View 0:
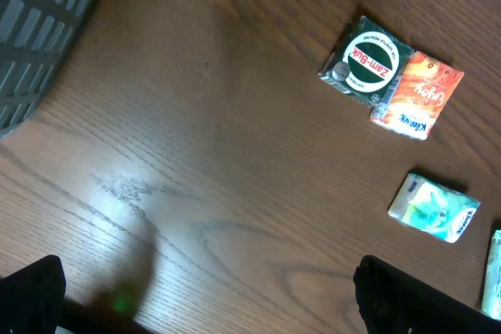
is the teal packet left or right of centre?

right

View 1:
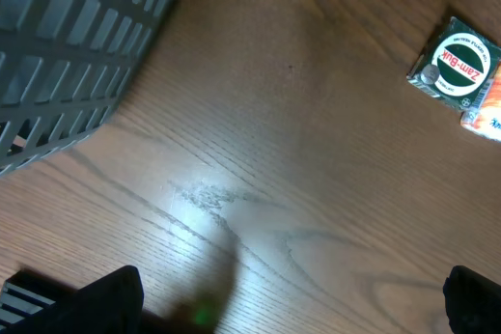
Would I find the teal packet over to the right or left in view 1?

right

